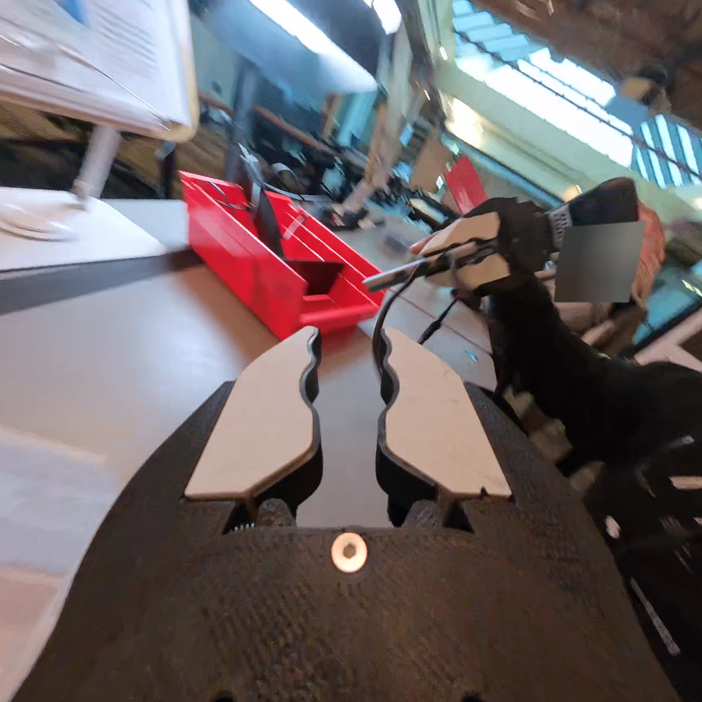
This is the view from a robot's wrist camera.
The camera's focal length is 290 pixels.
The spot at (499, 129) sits 16 ft from the camera.
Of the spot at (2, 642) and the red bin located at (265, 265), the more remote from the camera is the red bin located at (265, 265).
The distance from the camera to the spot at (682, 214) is 14 ft.
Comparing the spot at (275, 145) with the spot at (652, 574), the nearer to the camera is the spot at (652, 574).
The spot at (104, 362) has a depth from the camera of 1 ft.
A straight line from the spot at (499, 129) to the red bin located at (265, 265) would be 20 ft long.
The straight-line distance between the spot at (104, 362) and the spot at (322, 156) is 12 ft.
